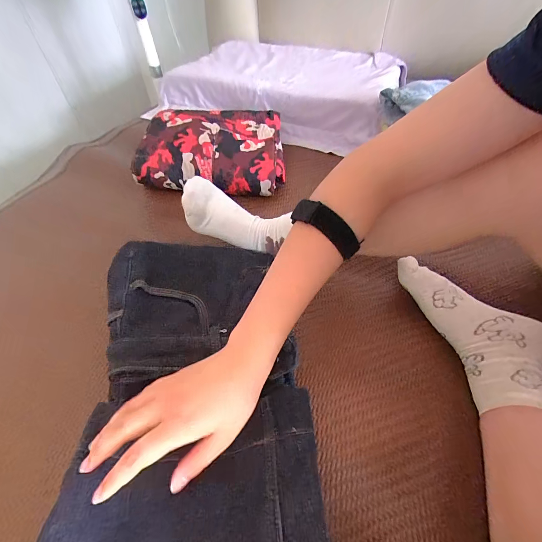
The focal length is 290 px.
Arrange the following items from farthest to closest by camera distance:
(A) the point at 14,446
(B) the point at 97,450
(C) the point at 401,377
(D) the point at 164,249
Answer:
(A) the point at 14,446 > (D) the point at 164,249 > (C) the point at 401,377 > (B) the point at 97,450

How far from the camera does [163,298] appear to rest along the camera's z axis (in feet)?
1.264

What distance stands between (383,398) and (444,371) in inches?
3.48

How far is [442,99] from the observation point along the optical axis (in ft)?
0.783

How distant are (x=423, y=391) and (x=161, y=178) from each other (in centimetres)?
56.7

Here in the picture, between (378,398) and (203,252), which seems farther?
(203,252)

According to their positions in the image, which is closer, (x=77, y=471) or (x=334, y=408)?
(x=77, y=471)

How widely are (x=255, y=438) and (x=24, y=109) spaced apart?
170.4 cm

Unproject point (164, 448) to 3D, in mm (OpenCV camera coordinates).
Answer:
(-81, 135, 225)

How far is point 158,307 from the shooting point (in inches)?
14.72

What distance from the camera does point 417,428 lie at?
1.122 feet

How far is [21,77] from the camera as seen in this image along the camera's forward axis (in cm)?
119.7

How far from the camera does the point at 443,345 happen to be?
0.394 m

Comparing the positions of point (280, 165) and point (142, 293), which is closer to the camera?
point (142, 293)

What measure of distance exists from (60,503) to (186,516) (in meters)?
0.098

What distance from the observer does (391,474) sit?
1.029 feet

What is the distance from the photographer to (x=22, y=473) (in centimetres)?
56.3

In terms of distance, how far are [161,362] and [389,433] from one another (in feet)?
0.886

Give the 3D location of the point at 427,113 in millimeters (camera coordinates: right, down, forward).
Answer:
(131, -132, 247)

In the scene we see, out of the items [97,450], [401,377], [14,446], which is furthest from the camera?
[14,446]

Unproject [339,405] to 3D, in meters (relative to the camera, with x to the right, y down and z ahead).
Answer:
(0.083, 0.164, 0.359)

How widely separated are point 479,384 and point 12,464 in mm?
803

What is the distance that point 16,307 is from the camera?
1.922 ft
